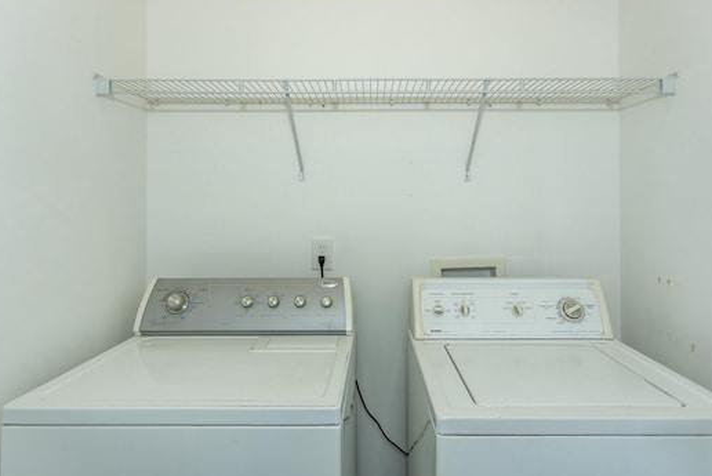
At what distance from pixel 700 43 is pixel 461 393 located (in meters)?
1.23

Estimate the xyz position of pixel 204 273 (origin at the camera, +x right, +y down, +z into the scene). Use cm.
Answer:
(-61, 14, 161)

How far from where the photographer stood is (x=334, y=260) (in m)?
1.57

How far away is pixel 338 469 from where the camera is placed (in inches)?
32.4

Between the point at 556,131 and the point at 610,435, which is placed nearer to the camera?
the point at 610,435

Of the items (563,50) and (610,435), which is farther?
(563,50)

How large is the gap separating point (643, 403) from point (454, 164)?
100 cm

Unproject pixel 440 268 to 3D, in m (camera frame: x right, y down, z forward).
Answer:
(0.35, 0.12, 1.54)

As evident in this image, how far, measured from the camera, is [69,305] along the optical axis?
122 cm

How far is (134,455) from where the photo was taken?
833 mm

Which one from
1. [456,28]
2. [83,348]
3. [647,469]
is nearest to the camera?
[647,469]

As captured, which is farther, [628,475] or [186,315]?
[186,315]

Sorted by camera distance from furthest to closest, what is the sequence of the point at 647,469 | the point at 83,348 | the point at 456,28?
the point at 456,28, the point at 83,348, the point at 647,469

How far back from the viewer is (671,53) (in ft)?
3.83

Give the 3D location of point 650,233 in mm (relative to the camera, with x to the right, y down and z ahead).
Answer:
(1060, -17, 1319)

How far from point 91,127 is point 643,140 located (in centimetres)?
191

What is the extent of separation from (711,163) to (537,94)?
25.2 inches

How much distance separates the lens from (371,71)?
4.97ft

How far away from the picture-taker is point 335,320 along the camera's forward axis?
4.35 feet

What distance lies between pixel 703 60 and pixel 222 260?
1.76 metres

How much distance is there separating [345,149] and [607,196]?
1.09m

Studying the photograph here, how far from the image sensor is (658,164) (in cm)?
125

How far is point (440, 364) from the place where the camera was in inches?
41.6
